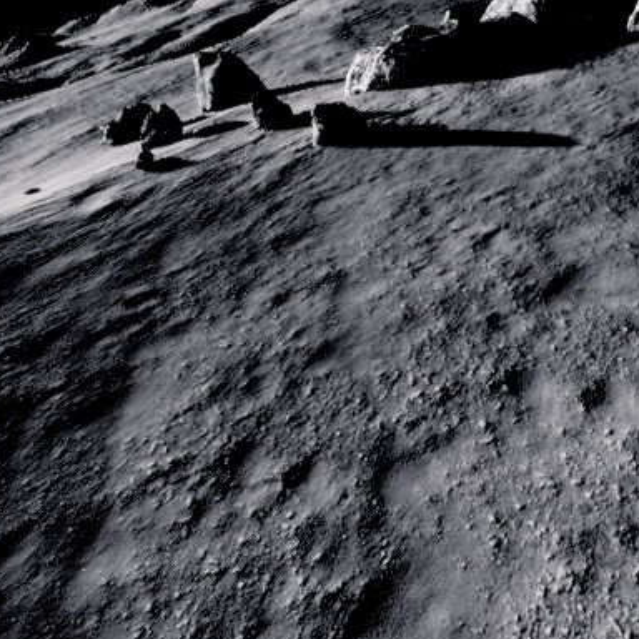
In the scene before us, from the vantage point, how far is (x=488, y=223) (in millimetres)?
10949

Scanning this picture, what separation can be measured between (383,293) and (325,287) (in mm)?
1267

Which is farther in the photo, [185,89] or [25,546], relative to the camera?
[185,89]

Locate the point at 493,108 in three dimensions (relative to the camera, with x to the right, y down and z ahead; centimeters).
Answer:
(541, -657, 1587)

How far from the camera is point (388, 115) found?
1793 cm

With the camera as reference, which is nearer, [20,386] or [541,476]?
[541,476]

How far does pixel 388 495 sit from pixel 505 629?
1.88 meters

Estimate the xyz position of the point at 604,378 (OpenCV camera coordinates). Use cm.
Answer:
(392, 78, 738)

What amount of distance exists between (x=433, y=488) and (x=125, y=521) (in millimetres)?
4181

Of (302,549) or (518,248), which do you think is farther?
(518,248)

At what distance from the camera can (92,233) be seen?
50.8 ft

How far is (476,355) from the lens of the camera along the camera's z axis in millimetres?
8275

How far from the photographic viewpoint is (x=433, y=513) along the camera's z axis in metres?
6.59

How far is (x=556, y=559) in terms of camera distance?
5853mm

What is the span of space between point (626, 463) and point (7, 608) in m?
7.70

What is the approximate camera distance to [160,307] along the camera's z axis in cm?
1155

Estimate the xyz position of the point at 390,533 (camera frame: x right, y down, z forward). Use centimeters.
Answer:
(84, 247, 654)

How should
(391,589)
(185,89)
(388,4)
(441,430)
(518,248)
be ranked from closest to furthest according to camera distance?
(391,589)
(441,430)
(518,248)
(185,89)
(388,4)

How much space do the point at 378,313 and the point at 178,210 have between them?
8375mm

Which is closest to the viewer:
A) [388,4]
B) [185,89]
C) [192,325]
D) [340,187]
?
[192,325]

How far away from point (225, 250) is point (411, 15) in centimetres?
5763

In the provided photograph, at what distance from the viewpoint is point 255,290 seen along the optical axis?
1116 centimetres

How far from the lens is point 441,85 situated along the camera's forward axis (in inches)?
794
